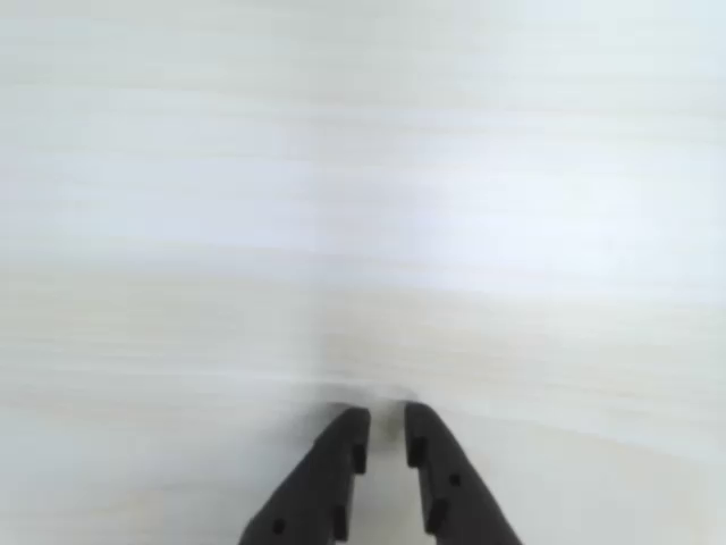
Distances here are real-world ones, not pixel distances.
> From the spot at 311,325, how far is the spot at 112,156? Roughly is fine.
Around 78 millimetres
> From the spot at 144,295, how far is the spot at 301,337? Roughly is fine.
Around 49 millimetres
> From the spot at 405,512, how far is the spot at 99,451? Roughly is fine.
Around 93 millimetres
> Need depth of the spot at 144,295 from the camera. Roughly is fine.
Around 118 millimetres
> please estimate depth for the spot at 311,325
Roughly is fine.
Around 115 millimetres
